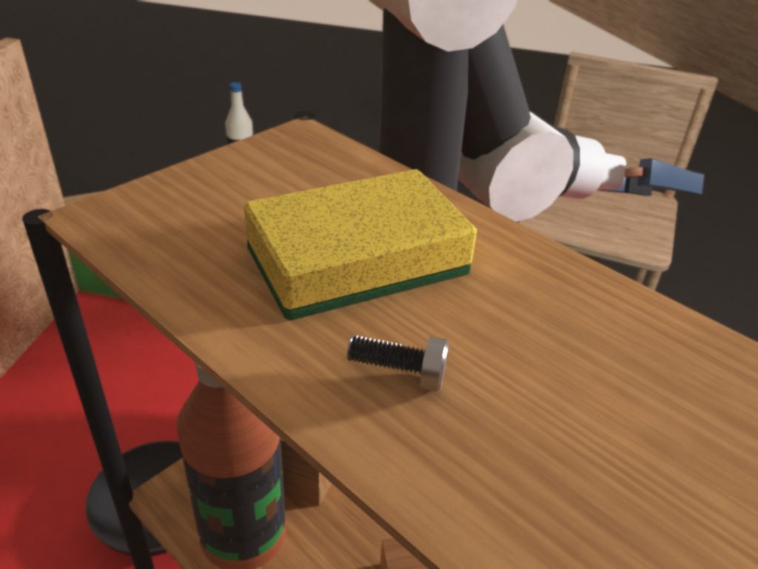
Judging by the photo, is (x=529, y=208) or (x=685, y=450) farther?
(x=529, y=208)

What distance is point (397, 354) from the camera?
0.29 meters

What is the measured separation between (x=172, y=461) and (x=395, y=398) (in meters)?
0.67

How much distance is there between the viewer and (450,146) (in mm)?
591

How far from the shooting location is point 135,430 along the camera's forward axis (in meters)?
0.94

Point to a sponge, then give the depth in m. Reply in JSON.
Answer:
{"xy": [357, 241], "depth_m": 0.335}

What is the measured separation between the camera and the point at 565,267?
37.6cm

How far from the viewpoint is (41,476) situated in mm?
882

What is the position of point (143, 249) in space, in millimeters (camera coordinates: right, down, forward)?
(-125, -19, 370)

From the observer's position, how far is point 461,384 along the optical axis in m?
0.30

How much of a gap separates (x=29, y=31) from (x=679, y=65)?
13.302 feet

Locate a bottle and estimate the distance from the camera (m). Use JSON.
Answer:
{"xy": [232, 477], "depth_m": 0.441}

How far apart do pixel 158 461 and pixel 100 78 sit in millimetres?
3486

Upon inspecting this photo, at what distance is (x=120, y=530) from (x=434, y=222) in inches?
25.89

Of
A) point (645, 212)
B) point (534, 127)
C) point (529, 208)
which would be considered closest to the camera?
point (534, 127)

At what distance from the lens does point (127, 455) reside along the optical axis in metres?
0.86

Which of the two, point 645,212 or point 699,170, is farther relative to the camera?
point 699,170

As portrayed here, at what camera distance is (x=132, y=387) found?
1005 mm

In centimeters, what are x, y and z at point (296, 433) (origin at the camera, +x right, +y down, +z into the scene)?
(-3.3, 6.0, 27.9)
